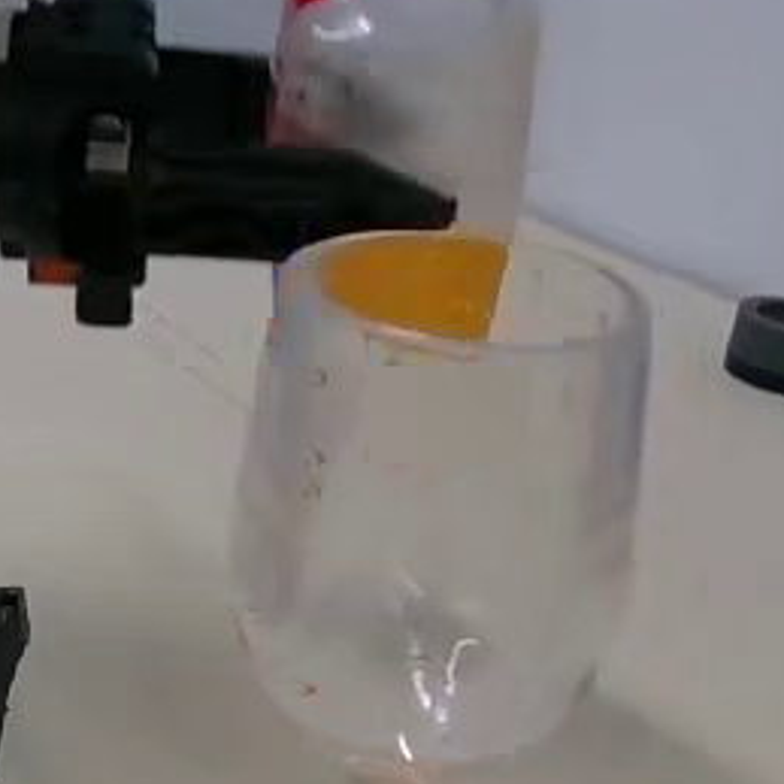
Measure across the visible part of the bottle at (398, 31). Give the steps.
True size ≈ 5.5 cm
Edge pixels: (286, 19), (536, 46)
Apparent size = √((536 − 286)² + (46 − 19)²) = 251 px
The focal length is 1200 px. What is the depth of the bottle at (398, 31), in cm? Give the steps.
Depth = focal length × true size / apparent size = 1200 × 5.5 / 251 = 26.3 cm
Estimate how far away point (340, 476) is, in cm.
17.6
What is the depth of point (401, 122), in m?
0.25
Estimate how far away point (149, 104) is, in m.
0.26
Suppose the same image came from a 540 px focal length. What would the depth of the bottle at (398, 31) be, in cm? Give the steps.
Depth = focal length × true size / apparent size = 540 × 5.5 / 251 = 11.8 cm
